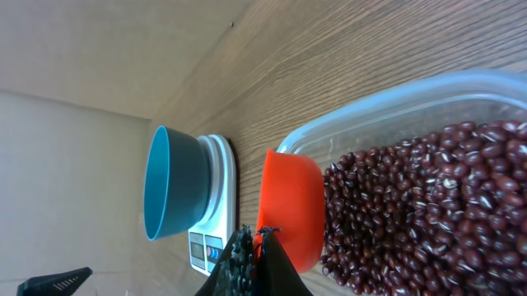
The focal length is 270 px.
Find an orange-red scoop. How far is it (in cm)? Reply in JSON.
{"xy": [291, 194], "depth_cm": 12.2}
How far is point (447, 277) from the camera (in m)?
0.13
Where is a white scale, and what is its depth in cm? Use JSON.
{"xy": [211, 231], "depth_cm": 39.5}
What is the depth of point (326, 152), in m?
0.19
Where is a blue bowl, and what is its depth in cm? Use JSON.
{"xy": [178, 172], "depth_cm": 33.4}
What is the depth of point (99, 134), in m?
1.05
